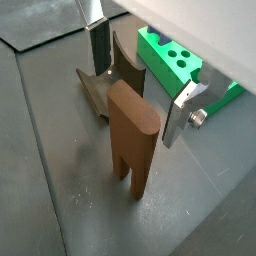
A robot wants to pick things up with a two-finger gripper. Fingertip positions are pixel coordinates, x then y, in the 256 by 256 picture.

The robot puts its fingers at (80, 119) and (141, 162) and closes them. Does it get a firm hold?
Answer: No

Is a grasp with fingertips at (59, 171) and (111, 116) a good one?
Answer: No

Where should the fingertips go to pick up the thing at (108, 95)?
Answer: [[101, 113], [163, 155]]

